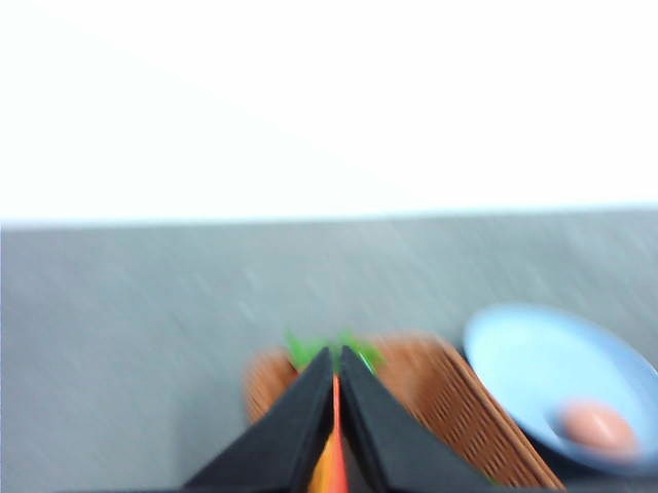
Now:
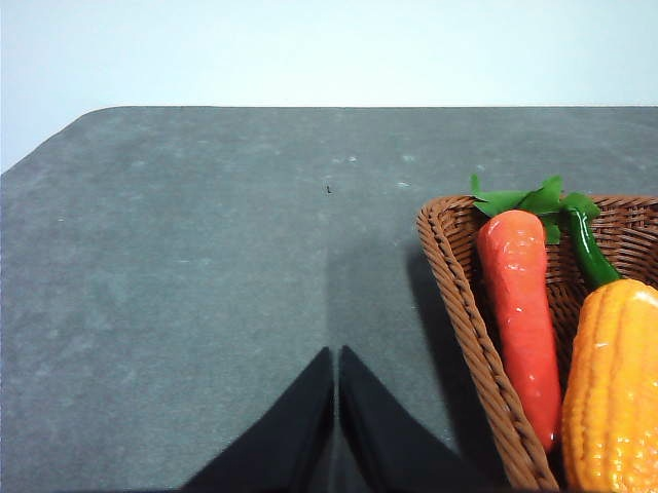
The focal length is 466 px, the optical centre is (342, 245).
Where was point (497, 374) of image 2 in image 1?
out of view
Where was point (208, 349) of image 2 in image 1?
out of view
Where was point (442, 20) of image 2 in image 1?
[278, 152]
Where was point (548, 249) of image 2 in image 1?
hidden
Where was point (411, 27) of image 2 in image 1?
[252, 158]
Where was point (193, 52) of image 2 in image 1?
[42, 181]
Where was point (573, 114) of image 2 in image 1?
[388, 222]
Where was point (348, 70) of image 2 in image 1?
[198, 192]
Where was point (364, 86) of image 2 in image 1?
[214, 204]
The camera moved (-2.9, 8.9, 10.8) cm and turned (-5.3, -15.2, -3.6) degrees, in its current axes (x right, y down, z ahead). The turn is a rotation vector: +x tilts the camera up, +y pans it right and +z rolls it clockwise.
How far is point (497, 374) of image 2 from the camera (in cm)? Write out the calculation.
Same point in image 1: out of view, so can't triangulate
Depth by eye ~ 19.2 cm
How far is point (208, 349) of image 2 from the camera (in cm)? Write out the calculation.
Same point in image 1: out of view, so can't triangulate
Depth by eye ~ 29.1 cm
